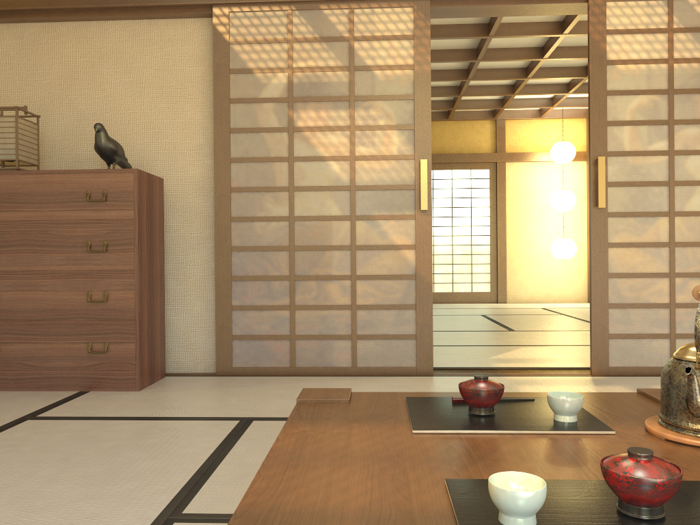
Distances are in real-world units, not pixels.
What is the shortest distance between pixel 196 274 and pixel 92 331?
2.50 ft

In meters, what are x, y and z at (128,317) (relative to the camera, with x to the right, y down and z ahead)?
(-1.18, 0.29, 3.24)

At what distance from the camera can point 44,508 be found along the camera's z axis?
67.0 inches

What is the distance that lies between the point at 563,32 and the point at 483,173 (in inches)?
148

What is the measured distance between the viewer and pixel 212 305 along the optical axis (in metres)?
3.81

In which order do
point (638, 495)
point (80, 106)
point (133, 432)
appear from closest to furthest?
point (638, 495) → point (133, 432) → point (80, 106)

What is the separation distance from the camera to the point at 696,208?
357 centimetres

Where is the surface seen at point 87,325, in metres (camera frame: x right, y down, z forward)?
(-1.40, 0.34, 3.25)

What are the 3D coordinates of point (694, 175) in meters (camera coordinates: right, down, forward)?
(2.03, -0.51, 3.57)

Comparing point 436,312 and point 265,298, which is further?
point 436,312

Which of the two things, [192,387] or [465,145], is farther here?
[465,145]

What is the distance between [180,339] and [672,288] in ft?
9.85

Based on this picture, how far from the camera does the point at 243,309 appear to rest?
3695mm

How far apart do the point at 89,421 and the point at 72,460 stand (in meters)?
0.54

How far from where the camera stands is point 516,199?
9.57 m

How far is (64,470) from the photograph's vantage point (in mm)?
2010

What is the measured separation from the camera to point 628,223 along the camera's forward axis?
3591 mm

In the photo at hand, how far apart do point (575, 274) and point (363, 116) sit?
22.6ft

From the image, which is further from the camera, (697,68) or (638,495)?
(697,68)

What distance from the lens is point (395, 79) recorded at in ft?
12.0

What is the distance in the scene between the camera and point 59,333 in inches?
128

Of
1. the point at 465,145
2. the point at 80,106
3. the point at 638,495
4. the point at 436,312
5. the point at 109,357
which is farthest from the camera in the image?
the point at 465,145

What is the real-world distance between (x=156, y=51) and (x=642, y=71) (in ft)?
9.72
